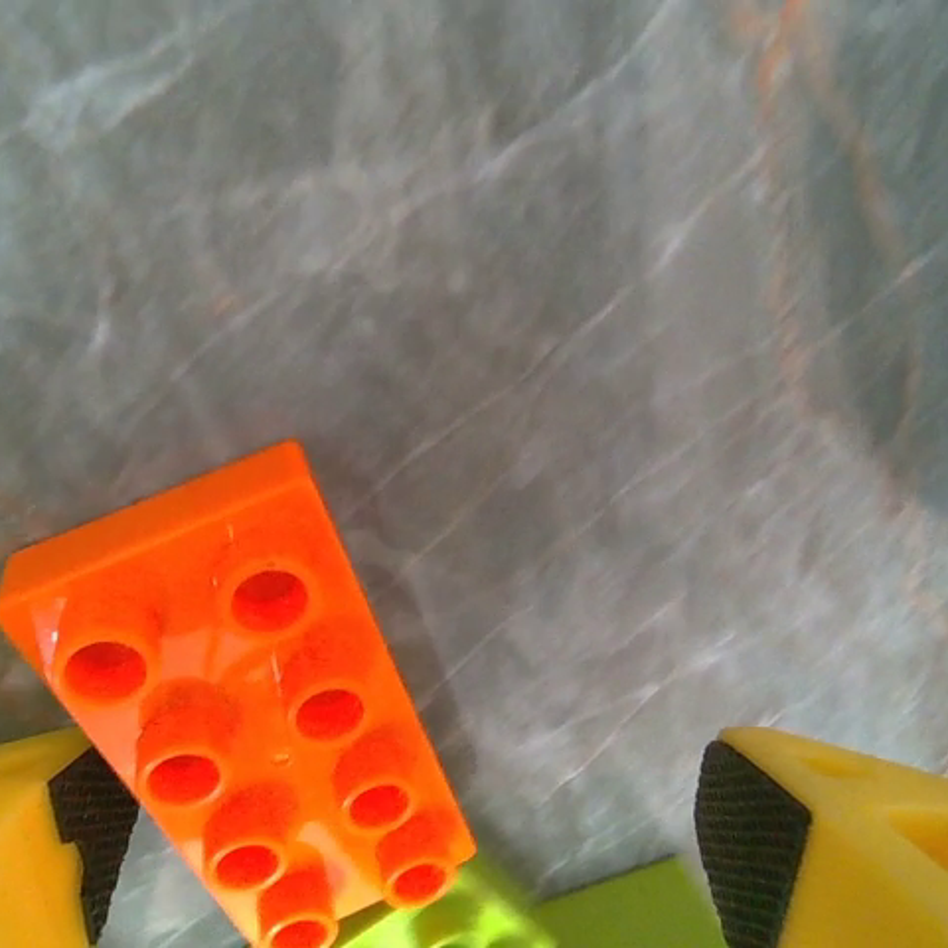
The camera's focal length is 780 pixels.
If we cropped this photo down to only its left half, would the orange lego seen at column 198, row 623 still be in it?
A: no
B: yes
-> B
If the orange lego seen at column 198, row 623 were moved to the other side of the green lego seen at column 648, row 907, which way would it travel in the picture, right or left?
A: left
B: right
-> B
